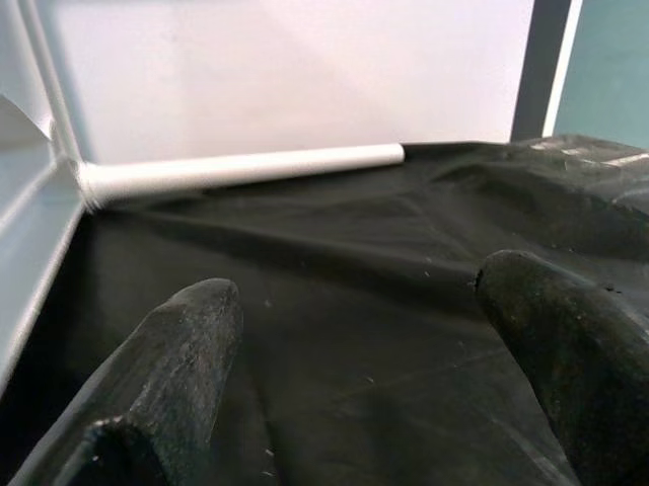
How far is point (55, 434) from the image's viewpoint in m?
0.054

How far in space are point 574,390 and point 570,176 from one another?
47.1 cm

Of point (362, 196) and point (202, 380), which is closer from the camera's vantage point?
point (202, 380)

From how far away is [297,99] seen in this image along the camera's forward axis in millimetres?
606

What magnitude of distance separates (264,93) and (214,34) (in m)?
0.097

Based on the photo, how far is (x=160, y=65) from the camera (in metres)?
0.529

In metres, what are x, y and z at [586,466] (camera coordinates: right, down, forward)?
(0.041, 0.036, 0.066)

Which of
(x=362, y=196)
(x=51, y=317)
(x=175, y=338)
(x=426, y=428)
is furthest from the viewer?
(x=362, y=196)

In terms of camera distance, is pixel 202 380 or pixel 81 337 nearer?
pixel 202 380

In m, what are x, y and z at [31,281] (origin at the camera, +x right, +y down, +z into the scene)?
(-0.219, 0.030, 0.298)

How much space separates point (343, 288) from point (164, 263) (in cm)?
15.5

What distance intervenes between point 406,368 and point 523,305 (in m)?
0.159

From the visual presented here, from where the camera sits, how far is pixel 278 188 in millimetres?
503

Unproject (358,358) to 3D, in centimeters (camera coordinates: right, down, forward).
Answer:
(1.7, 6.8, 23.7)

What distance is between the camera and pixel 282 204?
455 millimetres

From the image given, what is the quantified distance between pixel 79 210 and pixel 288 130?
0.307m

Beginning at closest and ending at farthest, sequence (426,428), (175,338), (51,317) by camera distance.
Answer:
(175,338) → (426,428) → (51,317)

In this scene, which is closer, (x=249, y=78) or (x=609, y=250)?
(x=609, y=250)

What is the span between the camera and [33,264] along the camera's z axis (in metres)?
0.315

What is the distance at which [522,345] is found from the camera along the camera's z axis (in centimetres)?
8.2

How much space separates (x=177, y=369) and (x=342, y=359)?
0.182 m

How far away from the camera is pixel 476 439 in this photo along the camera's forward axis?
188 millimetres

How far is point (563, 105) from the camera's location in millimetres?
867
